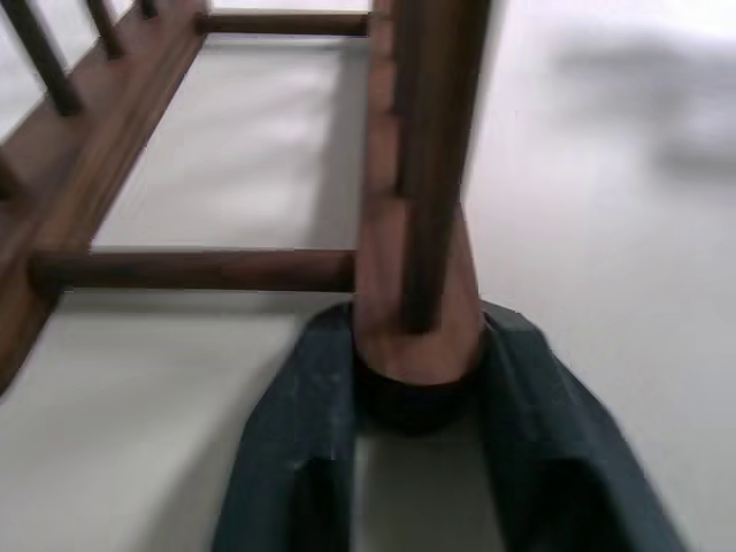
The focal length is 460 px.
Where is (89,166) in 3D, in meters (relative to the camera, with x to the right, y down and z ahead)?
(-0.081, -0.032, 0.130)

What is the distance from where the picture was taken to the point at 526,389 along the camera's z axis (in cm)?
6.7

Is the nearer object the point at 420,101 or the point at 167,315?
the point at 420,101

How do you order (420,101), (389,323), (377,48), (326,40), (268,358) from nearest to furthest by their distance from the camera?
(420,101) < (389,323) < (268,358) < (377,48) < (326,40)

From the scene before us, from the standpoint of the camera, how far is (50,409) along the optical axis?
0.097 metres

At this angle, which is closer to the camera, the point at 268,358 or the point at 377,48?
the point at 268,358

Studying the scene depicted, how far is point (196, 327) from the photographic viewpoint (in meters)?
0.110

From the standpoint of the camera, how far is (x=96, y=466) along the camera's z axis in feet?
0.291

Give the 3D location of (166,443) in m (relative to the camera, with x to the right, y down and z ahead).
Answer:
(-0.041, 0.034, 0.091)

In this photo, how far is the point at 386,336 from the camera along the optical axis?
8.0 cm

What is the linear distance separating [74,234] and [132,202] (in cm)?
3.2

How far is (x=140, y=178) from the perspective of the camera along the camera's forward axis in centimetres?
16.0

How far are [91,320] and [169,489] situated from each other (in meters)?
0.054

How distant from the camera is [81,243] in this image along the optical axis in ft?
0.409

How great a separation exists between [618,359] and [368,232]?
0.219 ft

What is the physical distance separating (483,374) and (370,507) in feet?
0.106

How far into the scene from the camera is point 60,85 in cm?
13.4

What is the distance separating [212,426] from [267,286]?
32mm

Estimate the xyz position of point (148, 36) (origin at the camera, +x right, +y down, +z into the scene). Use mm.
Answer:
(-87, -96, 177)

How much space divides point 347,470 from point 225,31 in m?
0.208

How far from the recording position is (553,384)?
6.7cm

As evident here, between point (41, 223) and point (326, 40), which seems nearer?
point (41, 223)

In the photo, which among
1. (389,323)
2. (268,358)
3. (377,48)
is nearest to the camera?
(389,323)
